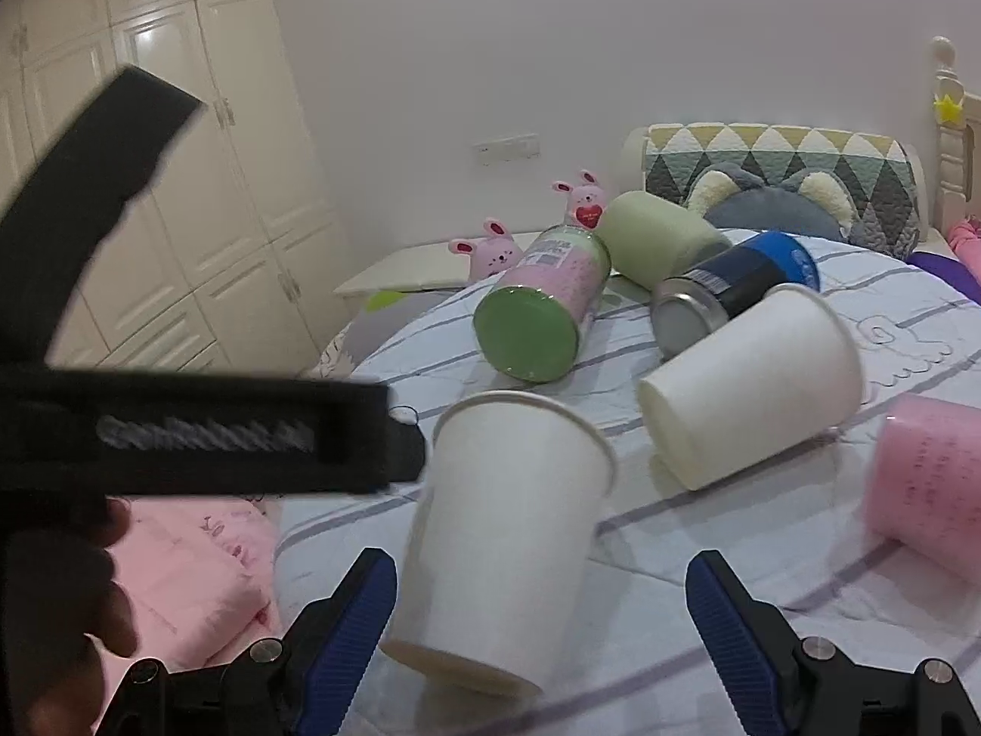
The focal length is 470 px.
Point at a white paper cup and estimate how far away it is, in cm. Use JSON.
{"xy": [519, 479], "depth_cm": 13.5}
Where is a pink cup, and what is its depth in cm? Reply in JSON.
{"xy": [931, 452], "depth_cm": 11.2}
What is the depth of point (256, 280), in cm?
147.3
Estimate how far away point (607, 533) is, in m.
0.181
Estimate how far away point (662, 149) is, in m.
0.908
